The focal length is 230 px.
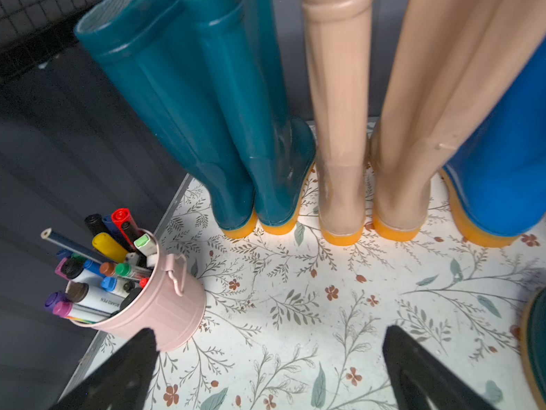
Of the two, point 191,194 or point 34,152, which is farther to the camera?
point 191,194

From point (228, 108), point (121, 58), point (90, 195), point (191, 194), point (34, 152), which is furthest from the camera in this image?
point (191, 194)

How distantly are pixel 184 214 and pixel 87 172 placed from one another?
0.149 meters

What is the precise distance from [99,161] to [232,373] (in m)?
0.336

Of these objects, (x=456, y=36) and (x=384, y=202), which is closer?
(x=456, y=36)

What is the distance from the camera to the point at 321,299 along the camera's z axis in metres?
0.279

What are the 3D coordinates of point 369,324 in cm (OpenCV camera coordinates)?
(10.4, 12.1, 25.5)

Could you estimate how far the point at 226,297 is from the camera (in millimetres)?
303

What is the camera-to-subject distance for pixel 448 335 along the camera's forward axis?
0.778 feet

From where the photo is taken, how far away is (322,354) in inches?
9.71

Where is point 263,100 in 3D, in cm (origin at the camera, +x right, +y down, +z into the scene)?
(-0.8, -7.9, 18.8)

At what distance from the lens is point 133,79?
0.158 m

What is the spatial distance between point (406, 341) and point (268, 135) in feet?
0.574

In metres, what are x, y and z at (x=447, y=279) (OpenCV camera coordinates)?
(0.197, 0.079, 0.267)

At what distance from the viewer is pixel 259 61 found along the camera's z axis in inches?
7.17

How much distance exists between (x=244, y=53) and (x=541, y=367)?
33.3cm

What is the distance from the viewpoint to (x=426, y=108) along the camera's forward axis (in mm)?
186

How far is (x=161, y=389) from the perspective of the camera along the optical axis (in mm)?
255

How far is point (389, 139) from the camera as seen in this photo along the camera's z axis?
0.255 m

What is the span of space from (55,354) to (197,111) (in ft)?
1.172

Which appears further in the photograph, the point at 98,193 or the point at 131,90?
the point at 98,193

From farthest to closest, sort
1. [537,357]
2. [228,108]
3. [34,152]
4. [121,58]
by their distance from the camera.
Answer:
1. [34,152]
2. [537,357]
3. [228,108]
4. [121,58]

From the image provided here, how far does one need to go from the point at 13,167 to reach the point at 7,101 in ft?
0.221
